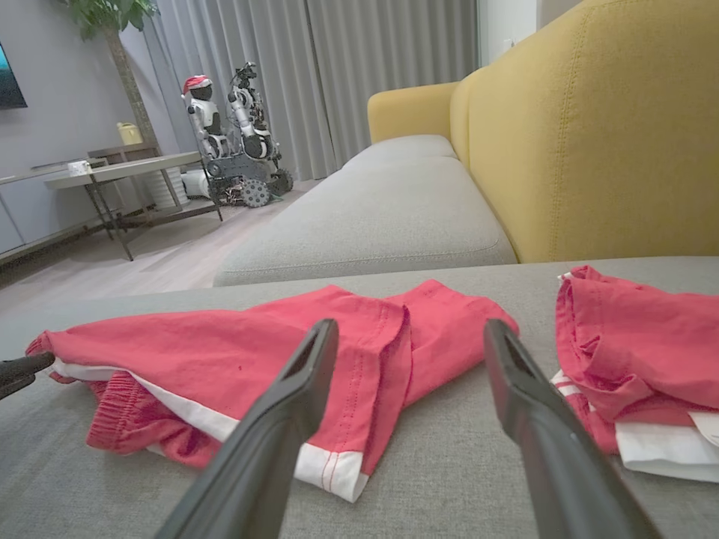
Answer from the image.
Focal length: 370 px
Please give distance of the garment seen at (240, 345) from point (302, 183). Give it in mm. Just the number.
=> 3637
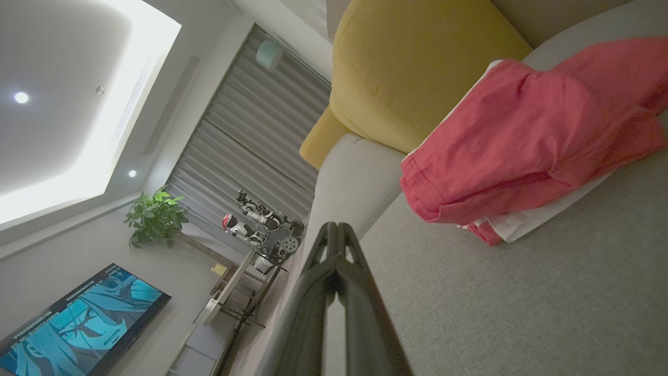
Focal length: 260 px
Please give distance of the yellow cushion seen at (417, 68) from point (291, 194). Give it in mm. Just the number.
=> 3519
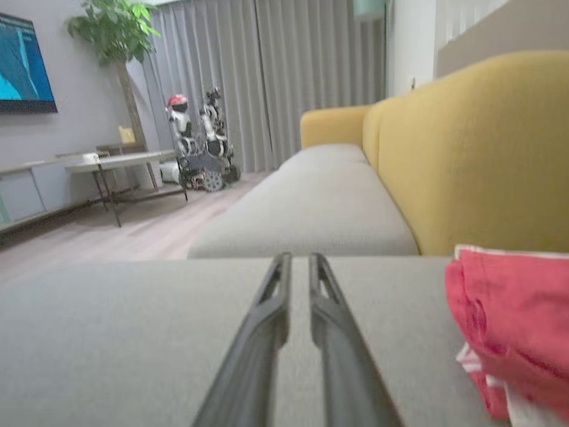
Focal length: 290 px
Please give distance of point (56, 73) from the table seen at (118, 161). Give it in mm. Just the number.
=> 1364
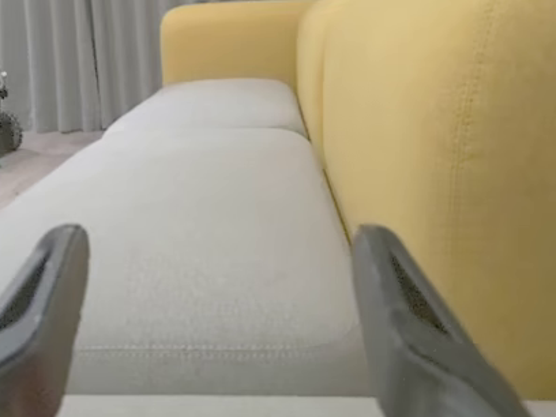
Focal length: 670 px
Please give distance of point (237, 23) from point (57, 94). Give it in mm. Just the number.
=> 1415
